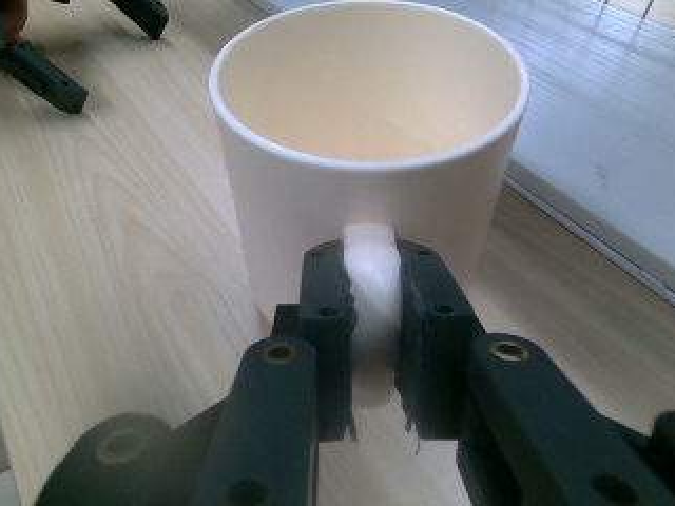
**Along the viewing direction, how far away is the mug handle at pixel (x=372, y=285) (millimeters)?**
86 millimeters

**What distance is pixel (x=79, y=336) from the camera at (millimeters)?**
176 millimeters

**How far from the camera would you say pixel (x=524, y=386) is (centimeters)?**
6.3 centimeters

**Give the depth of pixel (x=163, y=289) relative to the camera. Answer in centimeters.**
18.8 centimeters

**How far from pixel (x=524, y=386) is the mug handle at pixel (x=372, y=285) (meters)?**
0.032 meters

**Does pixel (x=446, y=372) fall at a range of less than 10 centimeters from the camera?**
Yep

